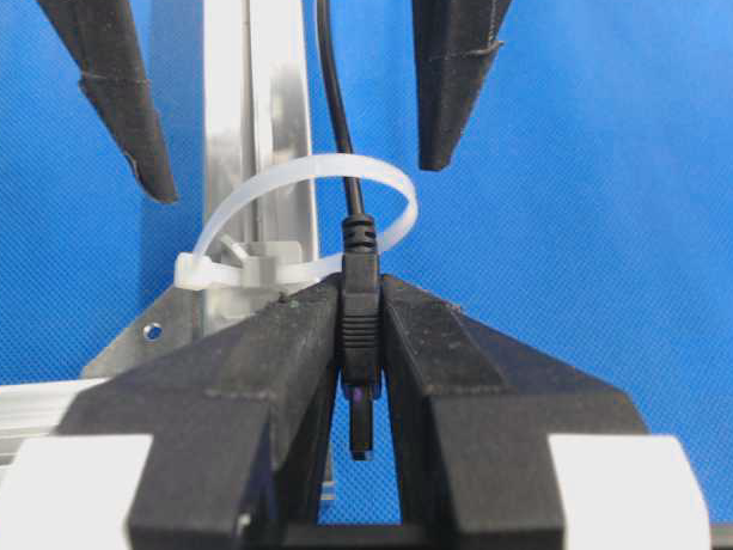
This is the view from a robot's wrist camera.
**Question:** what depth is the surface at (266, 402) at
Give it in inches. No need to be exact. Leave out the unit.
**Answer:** 3

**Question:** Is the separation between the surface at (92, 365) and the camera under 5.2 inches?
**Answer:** No.

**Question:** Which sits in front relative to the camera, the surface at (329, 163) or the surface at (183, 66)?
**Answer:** surface at (329, 163)

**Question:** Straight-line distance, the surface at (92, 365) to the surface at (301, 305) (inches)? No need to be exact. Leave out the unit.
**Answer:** 3

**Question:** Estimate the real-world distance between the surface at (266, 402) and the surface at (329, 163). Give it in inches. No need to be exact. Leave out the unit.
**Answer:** 3

